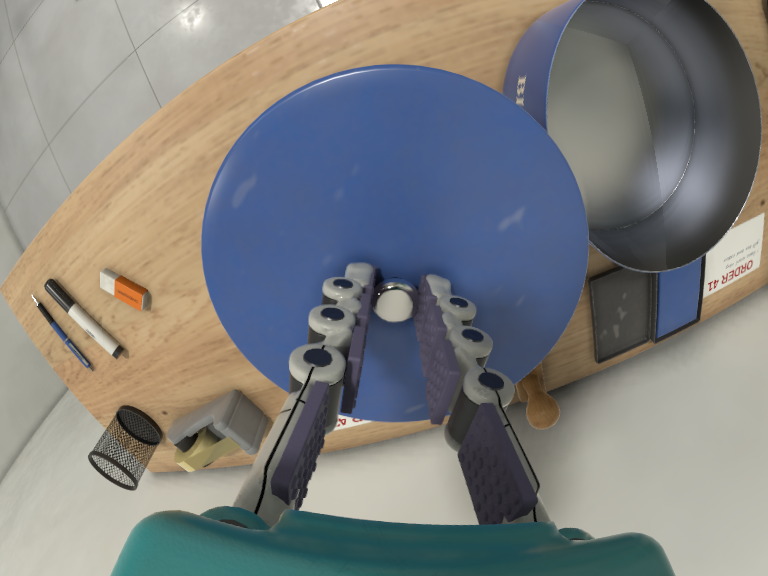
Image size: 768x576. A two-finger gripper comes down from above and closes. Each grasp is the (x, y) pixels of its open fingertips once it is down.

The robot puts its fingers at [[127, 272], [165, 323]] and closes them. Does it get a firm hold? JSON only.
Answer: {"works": false, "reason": "slips"}

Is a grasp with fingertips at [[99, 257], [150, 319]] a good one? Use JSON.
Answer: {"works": true}

